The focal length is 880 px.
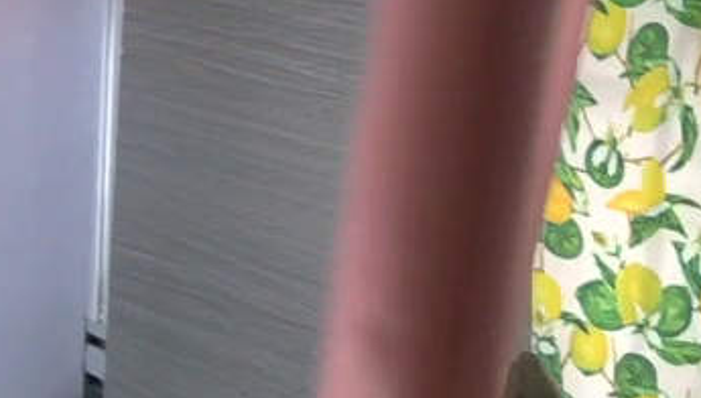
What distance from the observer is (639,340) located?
33.6 centimetres

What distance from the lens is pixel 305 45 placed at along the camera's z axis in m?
0.465

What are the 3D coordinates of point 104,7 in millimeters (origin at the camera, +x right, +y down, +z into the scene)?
(-148, -117, 586)

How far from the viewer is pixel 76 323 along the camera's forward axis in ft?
2.159

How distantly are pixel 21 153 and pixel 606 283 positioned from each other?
1.443ft

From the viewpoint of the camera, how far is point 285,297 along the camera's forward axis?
48.5 cm

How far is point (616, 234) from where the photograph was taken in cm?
33.5

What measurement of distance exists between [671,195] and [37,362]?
0.514m

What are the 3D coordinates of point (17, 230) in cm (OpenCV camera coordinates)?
(-22.3, 2.3, 64.7)

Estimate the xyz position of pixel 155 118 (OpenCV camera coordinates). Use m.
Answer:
(-0.112, -0.047, 0.556)

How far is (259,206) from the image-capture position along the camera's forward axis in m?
0.497

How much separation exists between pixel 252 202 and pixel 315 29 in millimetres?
102

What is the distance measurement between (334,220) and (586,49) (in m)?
0.171

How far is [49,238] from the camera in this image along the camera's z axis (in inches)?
25.96

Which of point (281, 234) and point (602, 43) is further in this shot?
point (281, 234)

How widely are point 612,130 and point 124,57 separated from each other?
0.348 meters

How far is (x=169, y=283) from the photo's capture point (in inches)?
21.88

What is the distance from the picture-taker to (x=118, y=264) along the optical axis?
1.946 ft

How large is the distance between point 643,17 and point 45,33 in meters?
0.444
